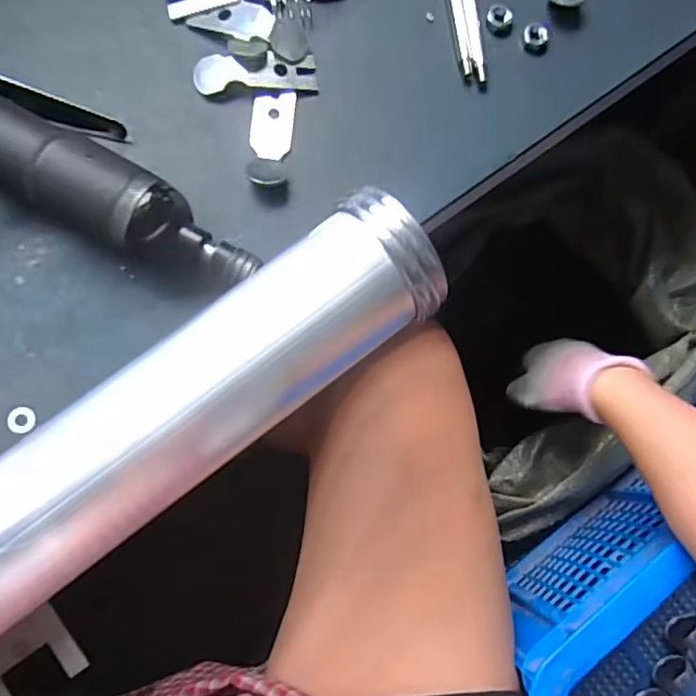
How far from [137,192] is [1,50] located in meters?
0.122

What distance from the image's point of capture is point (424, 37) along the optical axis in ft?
1.089

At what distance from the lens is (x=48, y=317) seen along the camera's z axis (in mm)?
288

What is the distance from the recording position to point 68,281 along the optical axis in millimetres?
293

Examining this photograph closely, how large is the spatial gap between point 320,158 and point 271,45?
61mm

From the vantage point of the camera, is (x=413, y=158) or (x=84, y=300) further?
(x=413, y=158)

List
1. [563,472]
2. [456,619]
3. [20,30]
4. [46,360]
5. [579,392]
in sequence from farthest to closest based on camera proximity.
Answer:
[563,472] → [579,392] → [456,619] → [20,30] → [46,360]

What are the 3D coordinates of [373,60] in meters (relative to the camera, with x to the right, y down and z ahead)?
(0.015, -0.155, 0.329)

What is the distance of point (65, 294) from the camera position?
0.291 metres

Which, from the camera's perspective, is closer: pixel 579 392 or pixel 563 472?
pixel 579 392

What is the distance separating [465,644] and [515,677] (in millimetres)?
60

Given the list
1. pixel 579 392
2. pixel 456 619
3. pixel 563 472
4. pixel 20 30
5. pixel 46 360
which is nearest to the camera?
pixel 46 360

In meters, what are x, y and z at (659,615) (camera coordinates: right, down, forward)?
(0.496, 0.426, 0.828)

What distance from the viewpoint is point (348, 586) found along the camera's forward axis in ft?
1.203

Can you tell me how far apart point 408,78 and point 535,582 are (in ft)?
1.385

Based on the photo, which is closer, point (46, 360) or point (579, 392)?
point (46, 360)

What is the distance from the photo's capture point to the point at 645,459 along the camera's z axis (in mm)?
364

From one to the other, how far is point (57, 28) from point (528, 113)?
9.86 inches

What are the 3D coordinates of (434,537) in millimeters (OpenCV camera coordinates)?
(58, 127, 360)

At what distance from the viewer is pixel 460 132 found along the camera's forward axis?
1.063 feet

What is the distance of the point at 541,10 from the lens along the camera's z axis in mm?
337

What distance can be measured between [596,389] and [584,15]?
233 millimetres

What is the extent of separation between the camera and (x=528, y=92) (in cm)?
32.9
